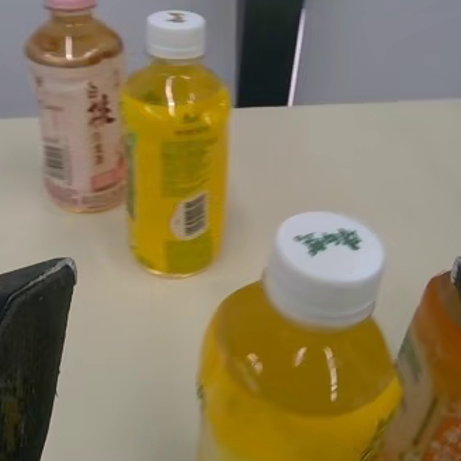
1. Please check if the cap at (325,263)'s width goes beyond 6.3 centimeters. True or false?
False
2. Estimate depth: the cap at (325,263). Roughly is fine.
14 centimeters
